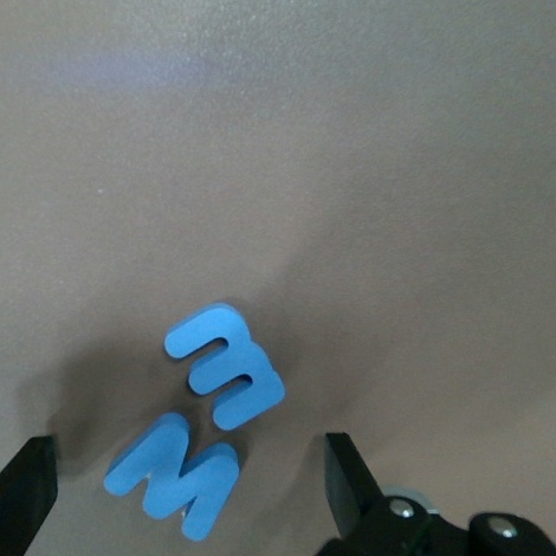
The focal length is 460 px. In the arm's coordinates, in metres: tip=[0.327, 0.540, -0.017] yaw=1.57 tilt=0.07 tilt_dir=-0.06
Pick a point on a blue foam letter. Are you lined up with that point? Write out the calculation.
Blue foam letter: pixel (199, 485)
Spot straight below the gripper: (191, 440)
Error right in the picture ≈ 0.004 m
Error up in the picture ≈ -0.004 m
Picture right, in the arm's axes = (cos(yaw), sin(yaw)) = (cos(1.57), sin(1.57)) = (0.001, 1.000)
Picture up, in the arm's axes = (-sin(yaw), cos(yaw)) = (-1.000, 0.001)
Move = error right × picture right + error up × picture up = 0.004 × (0.001, 1.000) + (-0.004) × (-1.000, 0.001) = (0.004, 0.004) m
New position = tip + move = (0.327, 0.540) + (0.004, 0.004) = (0.331, 0.544) m
Length of the move = √(0.004² + 0.004²) = 0.006 m
Lined up (within 0.02 m)? 0.006 < 0.02, so yes
